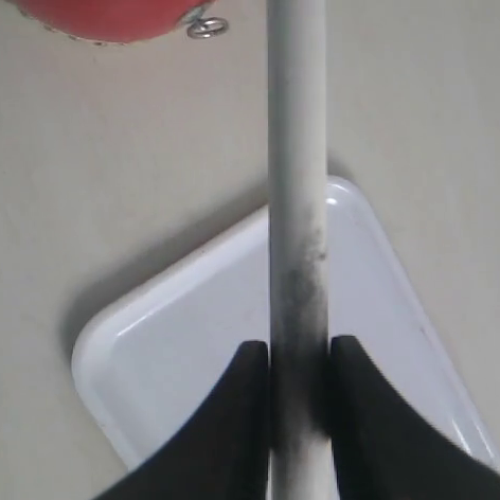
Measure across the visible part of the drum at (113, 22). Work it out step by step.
Actual size ≈ 8.6 cm
Edges: (40, 22), (227, 22)
Size in the image = 227 − 40 = 187 px
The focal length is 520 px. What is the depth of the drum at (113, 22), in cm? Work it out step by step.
Distance = focal length × actual size ÷ size in the image = 520 × 8.6 ÷ 187 = 23.9 cm
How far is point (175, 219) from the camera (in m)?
0.290
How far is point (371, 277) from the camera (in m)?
0.342
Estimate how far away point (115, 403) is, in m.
0.275
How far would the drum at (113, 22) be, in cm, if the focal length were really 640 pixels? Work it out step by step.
Distance = focal length × actual size ÷ size in the image = 640 × 8.6 ÷ 187 = 29.4 cm
